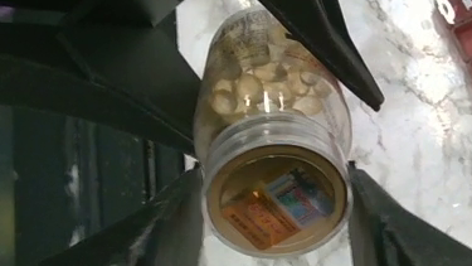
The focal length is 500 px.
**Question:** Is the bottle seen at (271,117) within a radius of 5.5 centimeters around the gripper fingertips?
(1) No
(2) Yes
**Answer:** (2) Yes

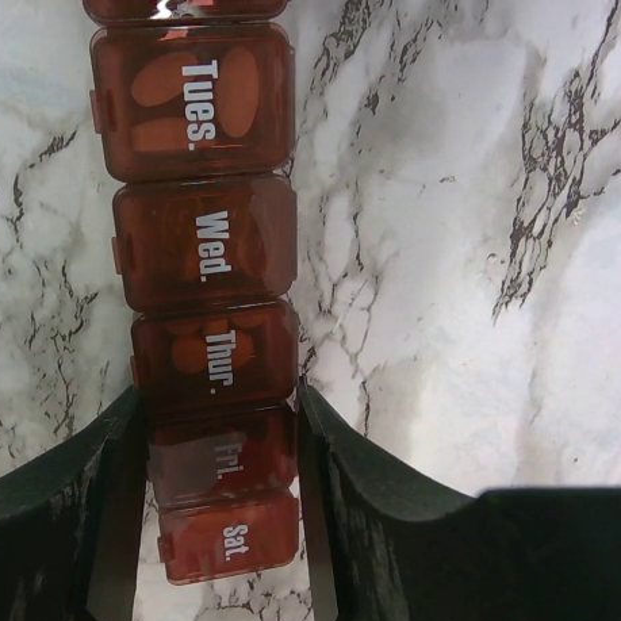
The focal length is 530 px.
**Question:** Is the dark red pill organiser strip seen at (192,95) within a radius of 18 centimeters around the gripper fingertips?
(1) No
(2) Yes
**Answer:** (2) Yes

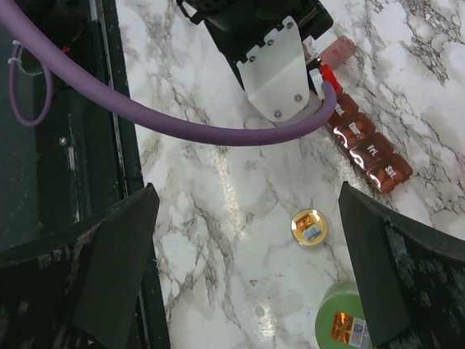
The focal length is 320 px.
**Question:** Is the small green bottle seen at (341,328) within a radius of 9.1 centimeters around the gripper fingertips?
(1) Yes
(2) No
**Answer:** (2) No

